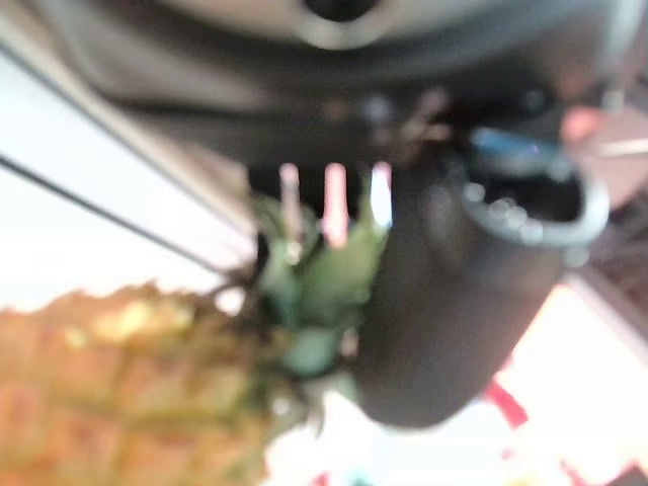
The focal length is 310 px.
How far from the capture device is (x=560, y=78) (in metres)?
0.046

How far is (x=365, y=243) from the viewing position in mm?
82

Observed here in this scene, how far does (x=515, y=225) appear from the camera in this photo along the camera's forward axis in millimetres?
38

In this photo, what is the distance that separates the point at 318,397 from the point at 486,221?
55 mm

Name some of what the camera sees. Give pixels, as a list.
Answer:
- scaly orange skin (123,395)

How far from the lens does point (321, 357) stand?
0.073 m

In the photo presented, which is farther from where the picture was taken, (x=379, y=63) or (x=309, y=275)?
(x=309, y=275)

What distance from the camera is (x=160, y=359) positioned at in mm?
59

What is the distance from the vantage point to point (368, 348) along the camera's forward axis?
0.065 meters

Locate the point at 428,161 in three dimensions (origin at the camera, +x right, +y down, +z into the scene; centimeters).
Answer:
(1.5, -1.5, 4.9)

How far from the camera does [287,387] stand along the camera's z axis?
0.068m

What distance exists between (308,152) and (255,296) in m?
0.041

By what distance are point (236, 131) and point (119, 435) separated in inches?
2.21

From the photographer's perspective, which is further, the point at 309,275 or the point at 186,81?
the point at 309,275

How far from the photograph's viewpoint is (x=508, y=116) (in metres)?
0.051

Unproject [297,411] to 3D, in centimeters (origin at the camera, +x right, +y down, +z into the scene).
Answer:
(-0.9, 3.4, 6.6)

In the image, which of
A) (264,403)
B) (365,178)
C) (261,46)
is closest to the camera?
(261,46)

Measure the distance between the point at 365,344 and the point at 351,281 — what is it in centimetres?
1.8
